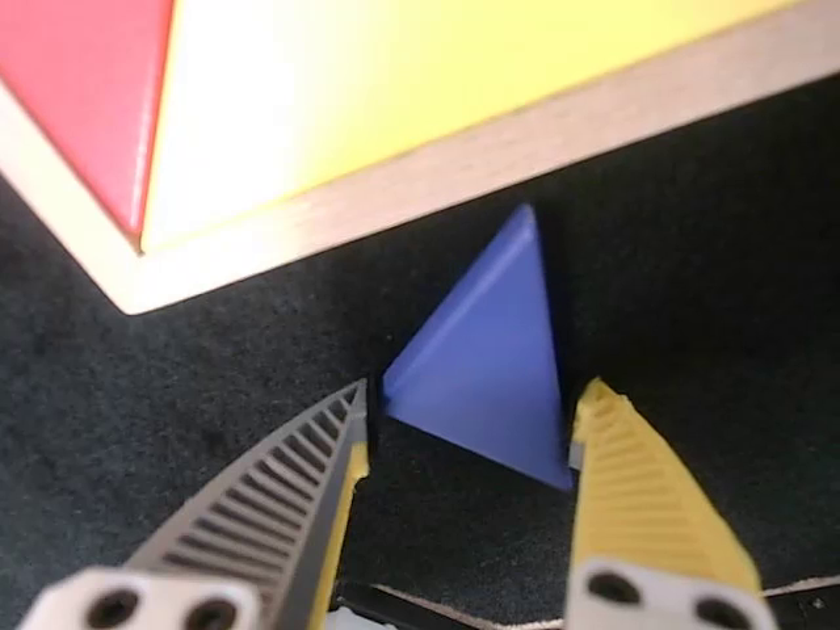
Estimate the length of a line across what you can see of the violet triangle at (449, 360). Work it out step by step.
True span ≈ 3.2 cm
Opposite edges: (387, 369), (555, 346)
Span in pixels = √((555 − 387)² + (369 − 346)²) = 170 px
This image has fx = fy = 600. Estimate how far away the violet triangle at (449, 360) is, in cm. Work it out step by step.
Depth = focal length × true span ÷ span in pixels = 600 × 3.2 ÷ 170 = 11.3 cm
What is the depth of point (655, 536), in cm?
8.2
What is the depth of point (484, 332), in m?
0.103
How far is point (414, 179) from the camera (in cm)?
8.6
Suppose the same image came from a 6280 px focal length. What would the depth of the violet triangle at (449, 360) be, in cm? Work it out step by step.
Depth = focal length × true span ÷ span in pixels = 6280 × 3.2 ÷ 170 = 118.2 cm
